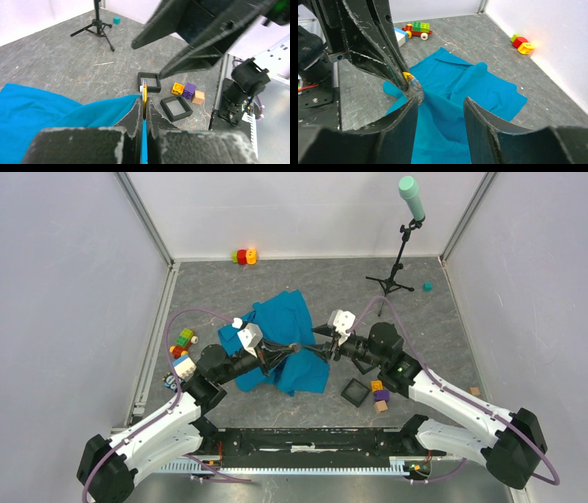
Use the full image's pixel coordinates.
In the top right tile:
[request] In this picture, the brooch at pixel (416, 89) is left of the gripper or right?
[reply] left
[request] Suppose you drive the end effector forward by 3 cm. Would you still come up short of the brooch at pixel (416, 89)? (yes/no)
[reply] No.
